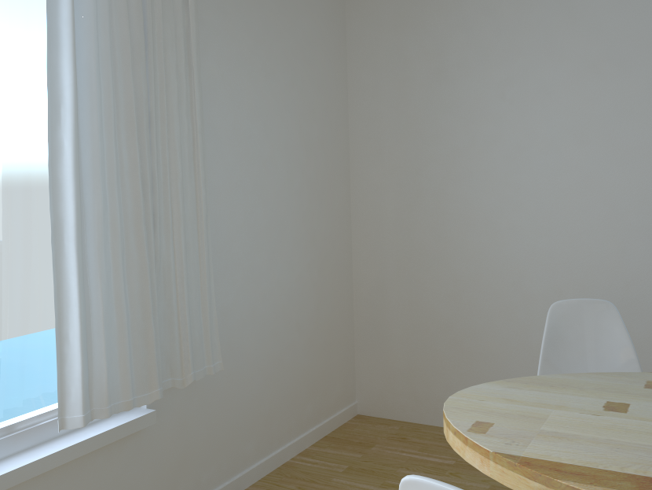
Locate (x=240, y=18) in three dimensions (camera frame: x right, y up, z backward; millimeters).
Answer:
(-397, 1050, -3174)

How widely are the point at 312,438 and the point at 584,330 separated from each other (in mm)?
1667

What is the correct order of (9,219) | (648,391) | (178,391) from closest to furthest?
1. (648,391)
2. (9,219)
3. (178,391)

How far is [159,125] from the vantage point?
8.71 ft

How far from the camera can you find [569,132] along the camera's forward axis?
3.47 m

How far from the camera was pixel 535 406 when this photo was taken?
6.66ft

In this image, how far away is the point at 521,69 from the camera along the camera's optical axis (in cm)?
356

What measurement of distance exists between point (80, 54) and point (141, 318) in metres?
0.94

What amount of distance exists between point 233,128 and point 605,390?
6.23 feet

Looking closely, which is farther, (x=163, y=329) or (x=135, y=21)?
(x=163, y=329)

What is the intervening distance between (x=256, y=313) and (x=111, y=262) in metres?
1.03

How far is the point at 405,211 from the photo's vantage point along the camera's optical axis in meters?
3.97

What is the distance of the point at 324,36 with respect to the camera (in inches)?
151

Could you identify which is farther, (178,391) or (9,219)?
(178,391)

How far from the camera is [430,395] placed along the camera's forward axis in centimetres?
400

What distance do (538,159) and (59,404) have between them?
8.24ft

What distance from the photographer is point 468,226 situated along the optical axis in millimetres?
3792

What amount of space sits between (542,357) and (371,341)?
5.15ft

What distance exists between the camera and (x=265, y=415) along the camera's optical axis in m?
3.43

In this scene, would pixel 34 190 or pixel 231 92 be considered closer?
pixel 34 190

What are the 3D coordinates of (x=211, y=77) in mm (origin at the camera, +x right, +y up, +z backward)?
(-500, 731, -3009)

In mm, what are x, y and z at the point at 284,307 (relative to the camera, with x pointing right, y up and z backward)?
(-207, -314, -3554)

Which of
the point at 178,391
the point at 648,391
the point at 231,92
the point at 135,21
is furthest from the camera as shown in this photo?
the point at 231,92
